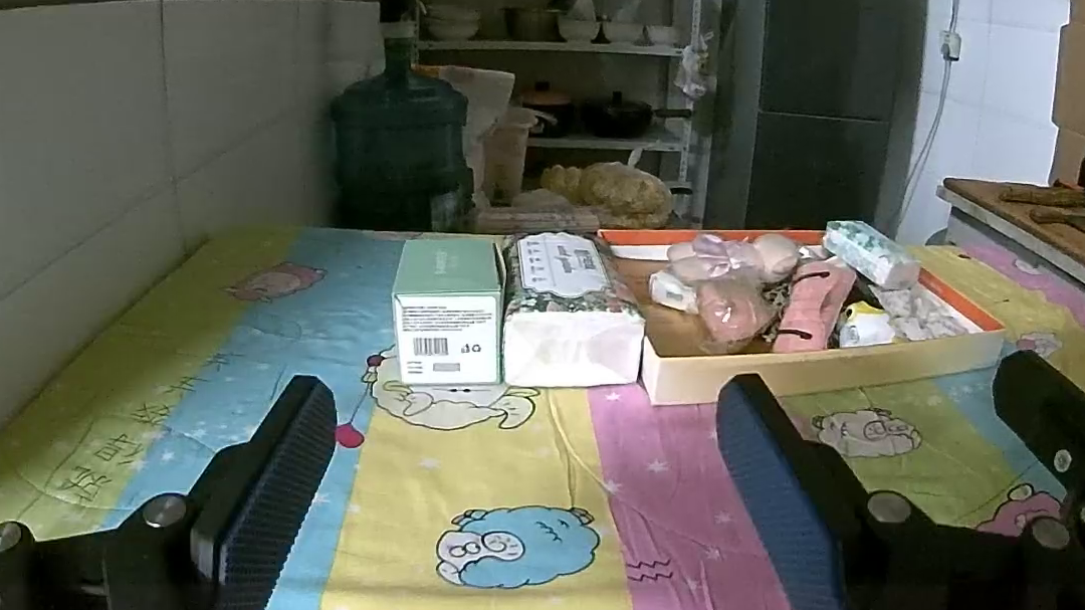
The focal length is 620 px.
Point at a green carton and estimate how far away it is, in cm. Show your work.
Pixel: (448, 316)
Edges: (392, 308), (504, 311)
Size in pixels = sqrt((504 - 392)**2 + (311 - 308)**2) = 112 px
Physical size ~ 6.6 cm
Depth = focal length * physical size / size in pixels = 620 * 6.6 / 112 = 36.5 cm
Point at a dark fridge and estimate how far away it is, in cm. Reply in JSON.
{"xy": [818, 69], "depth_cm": 196.0}
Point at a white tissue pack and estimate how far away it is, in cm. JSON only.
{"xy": [572, 321], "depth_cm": 36.1}
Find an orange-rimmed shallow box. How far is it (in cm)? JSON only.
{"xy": [818, 371], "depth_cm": 35.6}
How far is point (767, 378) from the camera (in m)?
0.354
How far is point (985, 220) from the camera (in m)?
1.070
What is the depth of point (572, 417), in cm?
34.9
